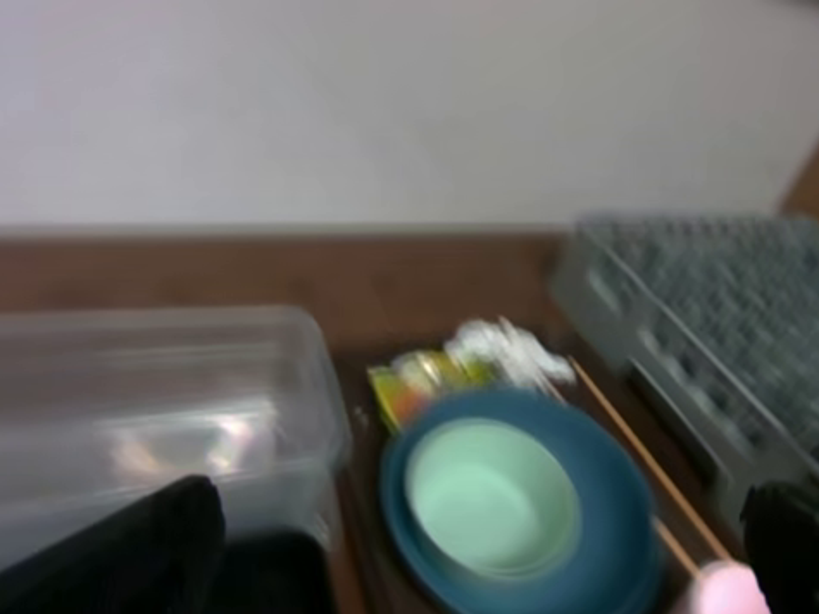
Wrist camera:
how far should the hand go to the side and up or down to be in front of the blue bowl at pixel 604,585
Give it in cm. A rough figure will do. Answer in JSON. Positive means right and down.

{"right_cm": 8, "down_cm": 27}

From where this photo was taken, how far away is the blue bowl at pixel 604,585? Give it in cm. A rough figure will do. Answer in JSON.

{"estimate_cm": 38}

